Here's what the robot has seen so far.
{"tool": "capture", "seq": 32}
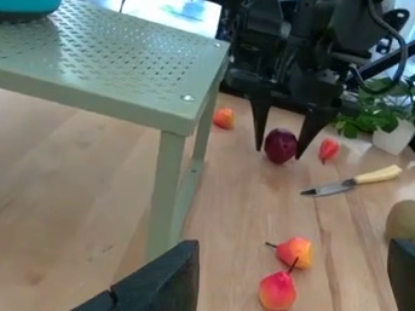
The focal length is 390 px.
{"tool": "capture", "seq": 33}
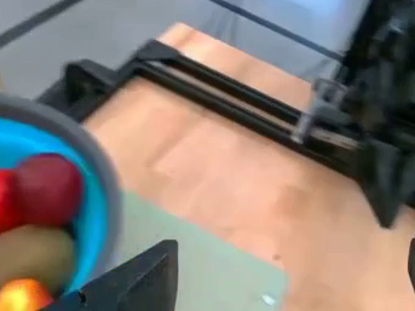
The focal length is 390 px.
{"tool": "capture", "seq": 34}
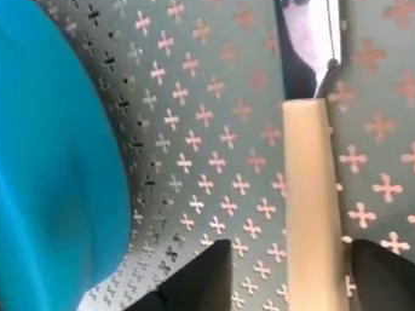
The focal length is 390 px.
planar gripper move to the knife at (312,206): right: 0.4 centimetres; up: 1.8 centimetres
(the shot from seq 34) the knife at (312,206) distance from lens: 9.4 centimetres
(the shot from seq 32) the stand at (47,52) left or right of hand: left
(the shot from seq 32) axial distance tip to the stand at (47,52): 16.9 centimetres
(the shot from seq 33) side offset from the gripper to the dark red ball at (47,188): left: 14.0 centimetres
